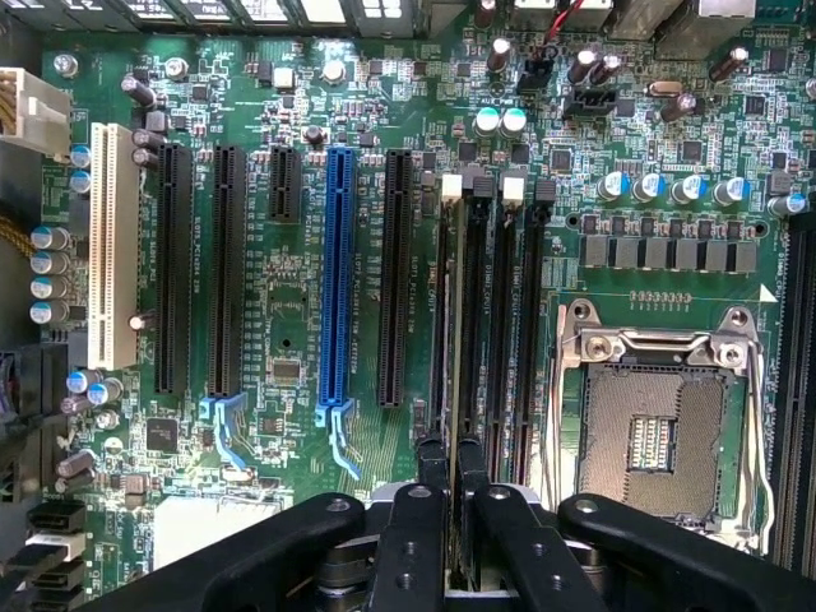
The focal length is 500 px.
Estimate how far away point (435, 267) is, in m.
0.182
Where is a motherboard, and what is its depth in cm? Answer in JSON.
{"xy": [502, 232], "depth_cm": 17.6}
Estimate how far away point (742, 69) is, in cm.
17.5
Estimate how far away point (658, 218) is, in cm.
17.8
